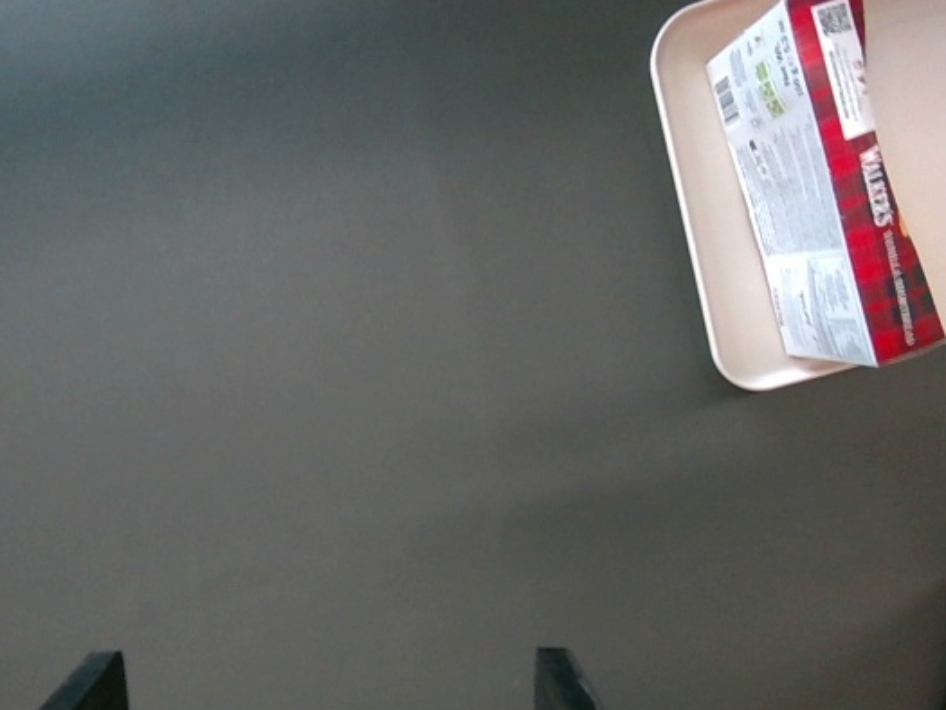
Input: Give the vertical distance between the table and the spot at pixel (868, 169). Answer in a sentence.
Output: The spot at pixel (868, 169) is 10.2 cm above the table.
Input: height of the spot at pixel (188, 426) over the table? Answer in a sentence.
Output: Measured up from the table, the spot at pixel (188, 426) is at 0.0 cm.
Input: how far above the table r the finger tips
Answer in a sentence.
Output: The fingertips are 36.7 cm off the table.
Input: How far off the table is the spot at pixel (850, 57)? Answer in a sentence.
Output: The spot at pixel (850, 57) is 10.1 cm above the table.
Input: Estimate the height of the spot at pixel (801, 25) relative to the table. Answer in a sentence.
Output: Relative to the table, the height of the spot at pixel (801, 25) is 9.4 cm.
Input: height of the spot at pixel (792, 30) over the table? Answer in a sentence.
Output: Measured up from the table, the spot at pixel (792, 30) is at 9.0 cm.
